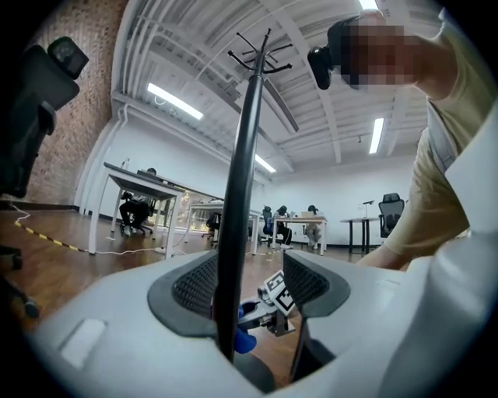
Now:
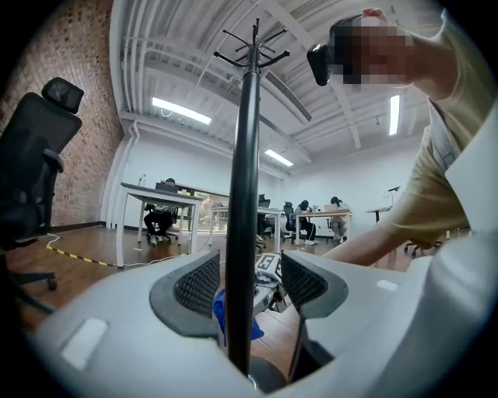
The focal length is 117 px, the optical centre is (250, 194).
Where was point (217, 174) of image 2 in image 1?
[200, 171]
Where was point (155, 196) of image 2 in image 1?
[139, 182]
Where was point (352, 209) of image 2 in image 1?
[327, 217]
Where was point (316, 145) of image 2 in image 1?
[299, 156]
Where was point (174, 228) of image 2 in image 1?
[149, 222]
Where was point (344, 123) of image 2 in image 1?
[328, 138]
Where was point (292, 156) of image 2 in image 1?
[276, 163]
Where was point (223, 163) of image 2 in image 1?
[207, 161]
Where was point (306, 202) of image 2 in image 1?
[284, 208]
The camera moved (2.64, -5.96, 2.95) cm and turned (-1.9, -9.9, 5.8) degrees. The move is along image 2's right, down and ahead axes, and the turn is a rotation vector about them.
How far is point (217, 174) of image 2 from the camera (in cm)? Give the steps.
Match in image 1: (200, 171)
Lens distortion: small
Without the rotation = (200, 171) rotated by (1.9, 9.9, -5.8) degrees = (220, 172)
Parallax in x = 220 - 217 = 3 px, too small to triangulate
Depth ≈ 367.4 cm
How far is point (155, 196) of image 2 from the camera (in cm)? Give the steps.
Match in image 1: (139, 182)
Lens distortion: too large to triangulate
Depth ≈ 88.0 cm
